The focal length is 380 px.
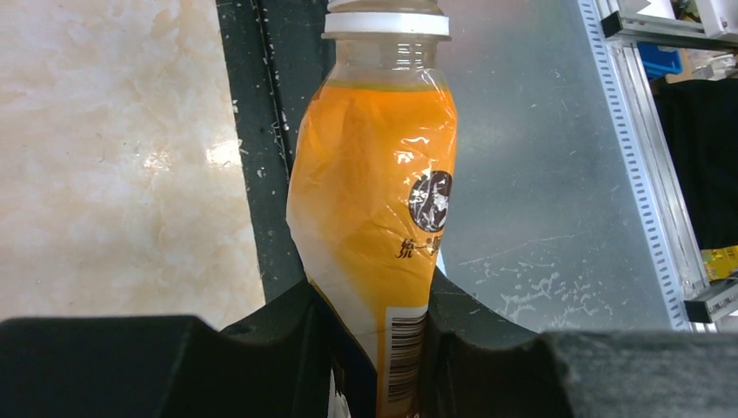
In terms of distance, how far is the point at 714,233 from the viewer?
75.0cm

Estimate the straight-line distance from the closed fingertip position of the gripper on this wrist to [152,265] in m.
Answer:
0.194

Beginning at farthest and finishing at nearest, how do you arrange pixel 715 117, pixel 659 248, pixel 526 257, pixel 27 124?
pixel 715 117
pixel 659 248
pixel 526 257
pixel 27 124

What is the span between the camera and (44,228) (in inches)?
9.43

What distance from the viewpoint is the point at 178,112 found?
11.38 inches

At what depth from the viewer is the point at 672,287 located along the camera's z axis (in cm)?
52.0

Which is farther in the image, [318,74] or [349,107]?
[318,74]

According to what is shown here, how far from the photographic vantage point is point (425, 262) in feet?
0.271

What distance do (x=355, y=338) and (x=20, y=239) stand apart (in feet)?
0.858

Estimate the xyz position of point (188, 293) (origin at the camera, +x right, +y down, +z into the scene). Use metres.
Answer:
(-0.134, 0.061, 0.268)

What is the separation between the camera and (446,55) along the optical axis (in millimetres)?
419

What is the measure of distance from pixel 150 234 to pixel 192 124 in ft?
0.296

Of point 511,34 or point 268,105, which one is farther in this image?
point 511,34

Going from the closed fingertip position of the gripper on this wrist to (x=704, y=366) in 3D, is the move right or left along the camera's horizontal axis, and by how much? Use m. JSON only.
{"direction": "right", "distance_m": 0.028}

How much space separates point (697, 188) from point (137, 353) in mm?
1034

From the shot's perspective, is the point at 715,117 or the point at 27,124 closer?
the point at 27,124

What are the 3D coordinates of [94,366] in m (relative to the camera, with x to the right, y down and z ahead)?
(-0.023, 0.013, 0.031)

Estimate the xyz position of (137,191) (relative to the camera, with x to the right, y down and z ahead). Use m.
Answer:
(-0.170, -0.013, 0.267)

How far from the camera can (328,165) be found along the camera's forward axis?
0.277 feet

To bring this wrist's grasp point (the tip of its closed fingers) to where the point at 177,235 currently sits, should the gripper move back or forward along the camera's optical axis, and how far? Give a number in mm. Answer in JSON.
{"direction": "forward", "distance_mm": 123}

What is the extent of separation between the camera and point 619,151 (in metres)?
0.528

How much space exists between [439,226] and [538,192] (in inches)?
15.70

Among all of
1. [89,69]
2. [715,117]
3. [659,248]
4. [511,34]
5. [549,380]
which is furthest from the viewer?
[715,117]

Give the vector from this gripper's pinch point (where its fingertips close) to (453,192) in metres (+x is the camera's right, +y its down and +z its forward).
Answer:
(0.081, -0.037, 0.236)

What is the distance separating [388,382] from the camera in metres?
0.092

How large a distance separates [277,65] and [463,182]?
213 millimetres

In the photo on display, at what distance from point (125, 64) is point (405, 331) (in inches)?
12.02
